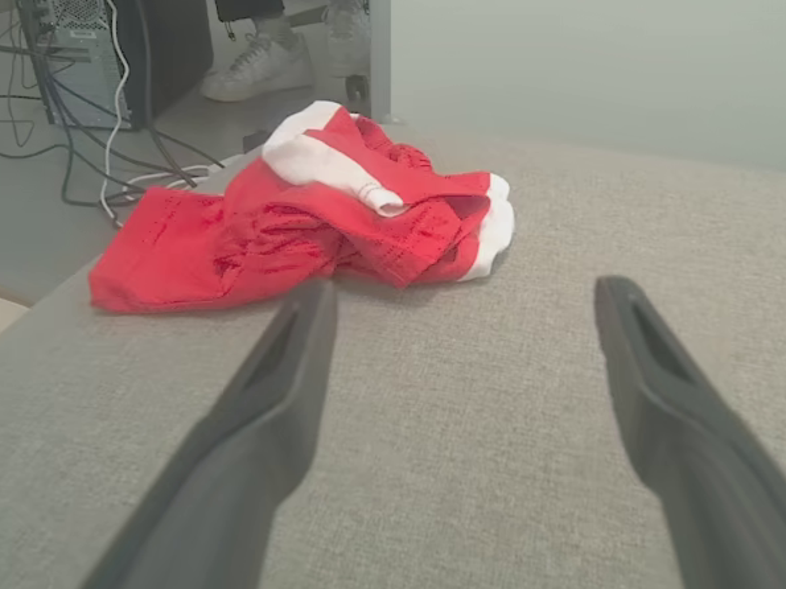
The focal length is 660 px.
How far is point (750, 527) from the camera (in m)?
0.063
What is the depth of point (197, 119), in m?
1.435
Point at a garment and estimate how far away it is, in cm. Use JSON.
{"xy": [338, 204], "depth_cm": 30.5}
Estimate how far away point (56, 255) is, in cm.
99.7
